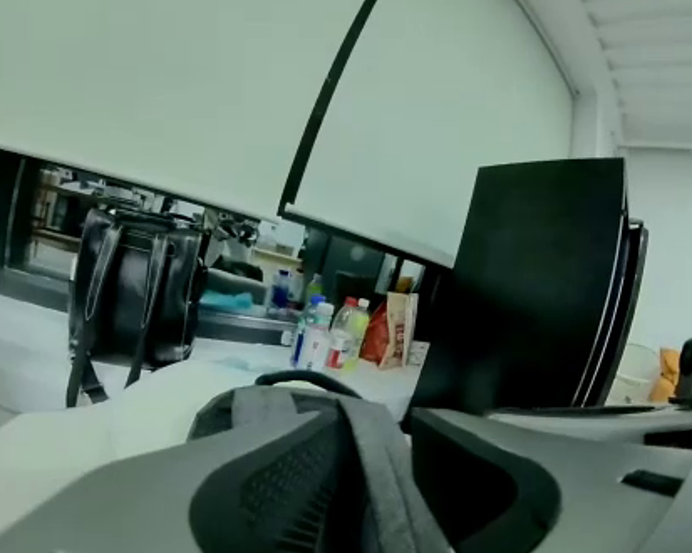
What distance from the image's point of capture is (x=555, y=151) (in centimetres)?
122.0

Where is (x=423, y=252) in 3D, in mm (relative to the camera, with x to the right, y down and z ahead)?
(263, -85, 838)

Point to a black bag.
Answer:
(138,292)

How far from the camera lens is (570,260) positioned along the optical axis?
356 mm

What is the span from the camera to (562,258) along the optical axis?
371 millimetres

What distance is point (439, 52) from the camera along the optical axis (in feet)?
2.305

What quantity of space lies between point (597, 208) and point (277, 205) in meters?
0.681

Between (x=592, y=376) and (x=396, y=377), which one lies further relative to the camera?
(x=396, y=377)

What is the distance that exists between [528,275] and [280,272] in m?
0.853

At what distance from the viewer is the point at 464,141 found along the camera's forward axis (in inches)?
32.85

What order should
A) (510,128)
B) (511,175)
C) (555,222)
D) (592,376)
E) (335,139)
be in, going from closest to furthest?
(592,376)
(555,222)
(511,175)
(335,139)
(510,128)

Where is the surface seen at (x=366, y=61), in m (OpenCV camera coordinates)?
(0.041, -0.627, 0.608)

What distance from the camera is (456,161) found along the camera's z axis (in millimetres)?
835

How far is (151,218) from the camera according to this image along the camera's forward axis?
423 mm

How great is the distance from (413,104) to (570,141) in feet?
5.407

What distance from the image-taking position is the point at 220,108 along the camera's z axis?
0.492 metres

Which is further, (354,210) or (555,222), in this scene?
(354,210)

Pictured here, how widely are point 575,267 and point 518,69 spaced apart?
1.302m

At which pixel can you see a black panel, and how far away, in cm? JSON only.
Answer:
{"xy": [537, 289], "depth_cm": 40.4}
